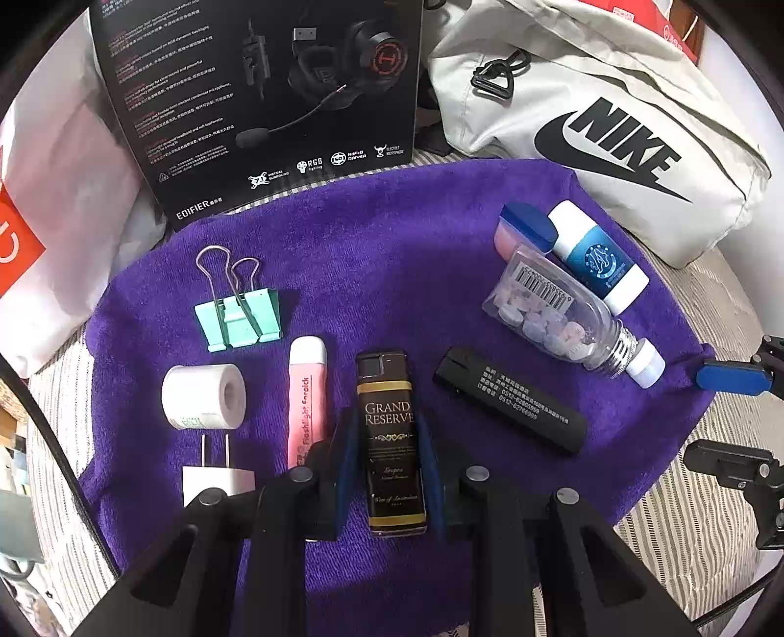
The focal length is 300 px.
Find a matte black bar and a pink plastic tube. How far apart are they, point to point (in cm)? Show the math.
Matte black bar: at (509, 400), depth: about 12.0 cm
Pink plastic tube: at (308, 397), depth: about 11.9 cm
Offset across the image: about 8.5 cm
Depth offset = 12.0 - 11.9 = 0.1 cm
Straight-line distance = sqrt(offset across the image^2 + depth offset^2) = sqrt(8.5^2 + 0.1^2) = 8.5 cm
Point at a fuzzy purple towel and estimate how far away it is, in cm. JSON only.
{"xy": [392, 255], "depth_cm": 16.8}
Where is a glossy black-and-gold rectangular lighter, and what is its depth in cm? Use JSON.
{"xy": [390, 441], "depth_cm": 11.3}
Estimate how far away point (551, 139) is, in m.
0.163
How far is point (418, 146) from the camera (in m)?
0.243
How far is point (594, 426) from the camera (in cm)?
12.4
